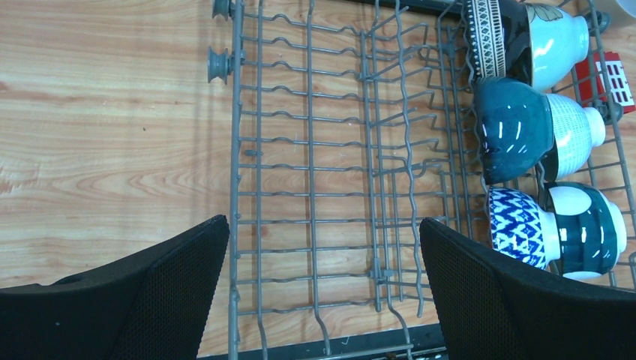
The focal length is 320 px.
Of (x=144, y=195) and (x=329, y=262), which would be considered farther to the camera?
(x=329, y=262)

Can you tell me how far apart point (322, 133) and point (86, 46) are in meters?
0.254

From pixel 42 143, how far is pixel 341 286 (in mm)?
320

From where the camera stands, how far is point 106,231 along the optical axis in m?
0.297

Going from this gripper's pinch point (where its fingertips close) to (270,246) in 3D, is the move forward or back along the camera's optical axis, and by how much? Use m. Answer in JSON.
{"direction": "forward", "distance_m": 0.187}

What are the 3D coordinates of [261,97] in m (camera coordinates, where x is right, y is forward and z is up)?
(-0.068, 0.351, 0.093)

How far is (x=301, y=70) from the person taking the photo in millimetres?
375

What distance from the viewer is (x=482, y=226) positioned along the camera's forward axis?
411 mm

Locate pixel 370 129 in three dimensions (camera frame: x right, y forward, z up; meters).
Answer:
(0.055, 0.387, 0.064)

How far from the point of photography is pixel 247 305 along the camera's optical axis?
1.047ft

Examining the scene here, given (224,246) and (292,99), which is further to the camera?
(292,99)

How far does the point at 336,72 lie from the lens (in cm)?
39.1

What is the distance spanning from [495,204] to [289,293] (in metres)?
0.229

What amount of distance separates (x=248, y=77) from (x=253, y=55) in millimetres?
28

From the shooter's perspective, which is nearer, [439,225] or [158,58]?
[439,225]

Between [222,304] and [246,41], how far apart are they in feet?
0.929

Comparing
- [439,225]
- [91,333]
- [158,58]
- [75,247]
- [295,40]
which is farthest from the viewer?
[295,40]

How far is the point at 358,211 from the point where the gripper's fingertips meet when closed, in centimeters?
22.4

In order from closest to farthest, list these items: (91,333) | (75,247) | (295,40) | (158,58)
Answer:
(91,333) < (75,247) < (158,58) < (295,40)

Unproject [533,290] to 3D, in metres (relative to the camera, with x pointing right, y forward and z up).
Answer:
(0.045, 0.069, -0.023)

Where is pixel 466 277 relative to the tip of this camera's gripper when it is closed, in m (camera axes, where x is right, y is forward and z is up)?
(0.045, -0.050, -0.011)

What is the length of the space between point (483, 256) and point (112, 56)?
0.378 metres

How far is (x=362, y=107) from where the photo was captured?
15.48 inches

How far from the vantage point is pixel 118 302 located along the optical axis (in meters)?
0.071

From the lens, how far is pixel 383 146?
38.8cm

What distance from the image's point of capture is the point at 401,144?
40.0 cm

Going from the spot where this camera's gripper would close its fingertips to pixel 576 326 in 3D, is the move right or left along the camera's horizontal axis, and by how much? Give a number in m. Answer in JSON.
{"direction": "right", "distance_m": 0.045}
